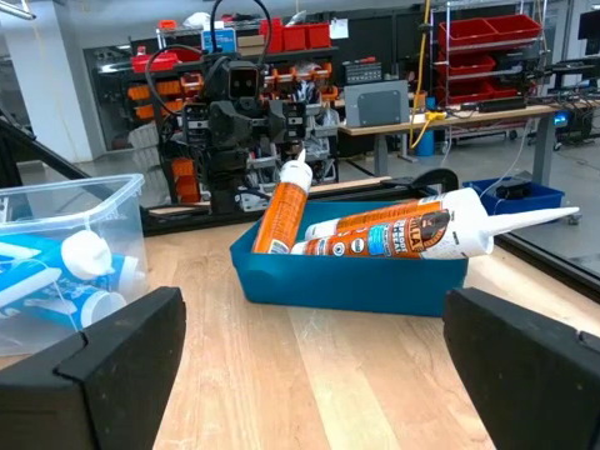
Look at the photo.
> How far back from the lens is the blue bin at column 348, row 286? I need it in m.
Estimated at 0.423 metres.
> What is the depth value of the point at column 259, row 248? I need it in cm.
Maybe 47.7 centimetres.
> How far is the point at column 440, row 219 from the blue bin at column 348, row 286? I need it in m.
About 0.114 metres.
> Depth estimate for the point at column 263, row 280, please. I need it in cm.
It's roughly 44.9 centimetres from the lens.
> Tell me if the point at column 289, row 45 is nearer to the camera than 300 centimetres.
Yes
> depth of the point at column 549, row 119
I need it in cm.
The depth is 276.3 centimetres.
